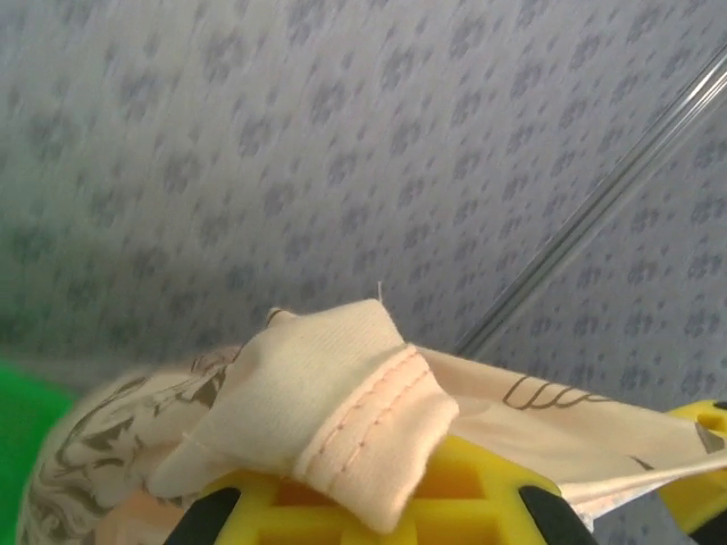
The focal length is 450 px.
Please report the distance between the lens and point [391, 251]. Tell me briefly.
Answer:
That's 68.5 cm.
Find the depth of point [633, 116]. Tell me briefly.
Answer:
Maybe 68.0 cm.
Where along the depth axis is point [449, 42], counting from the camera? Tell me briefly.
Answer:
Looks like 49.0 cm.
need distance point [431, 43] to point [526, 481]
Tell me briefly.
Answer:
Looks like 50.6 cm.
Determine whether point [661, 458] or point [431, 43] is closer to the camera. Tell me briefly.
Answer:
The closer one is point [661, 458].
How far would I have to move to get from point [382, 271] to point [661, 458] in a straight line? Tell me briefly.
Answer:
About 54.5 cm apart.
